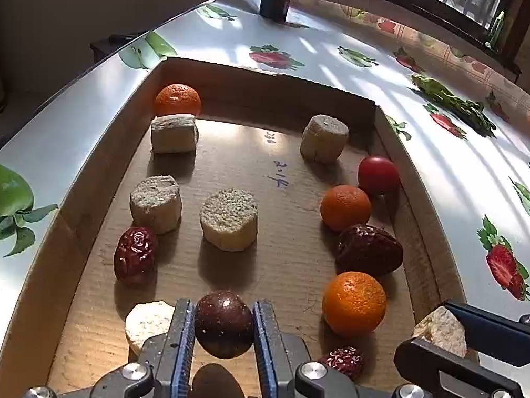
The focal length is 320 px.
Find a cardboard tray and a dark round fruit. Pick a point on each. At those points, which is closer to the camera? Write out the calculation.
Cardboard tray: at (404, 164), depth ≈ 21.1 cm
Dark round fruit: at (224, 325), depth ≈ 10.8 cm
Comparison: 10.8 < 21.1
Closer: dark round fruit
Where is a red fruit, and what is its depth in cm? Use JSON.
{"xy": [379, 175], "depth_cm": 21.0}
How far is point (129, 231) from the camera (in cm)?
15.3
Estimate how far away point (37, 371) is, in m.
0.11
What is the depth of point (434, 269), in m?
0.16
